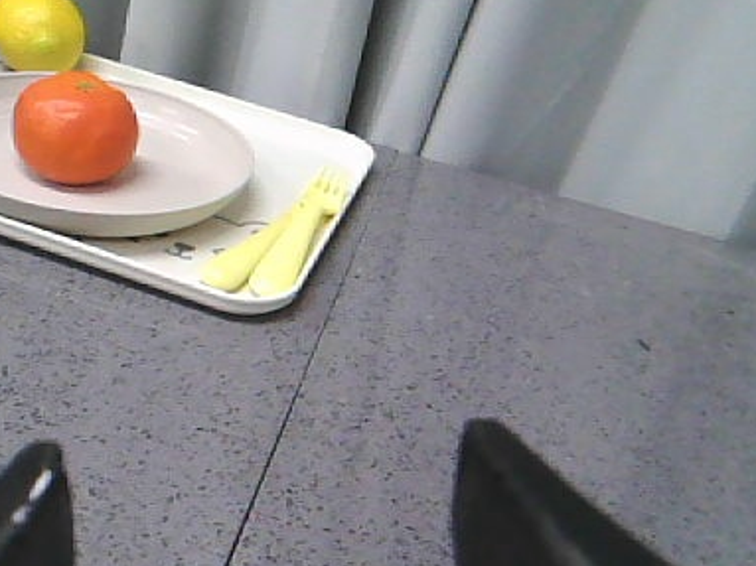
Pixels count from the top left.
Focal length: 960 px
How far does the camera sit from the orange at <74, 127>? Answer in cm. Leave out the unit.
54.2
is the gripper right of the orange at <74, 127>
yes
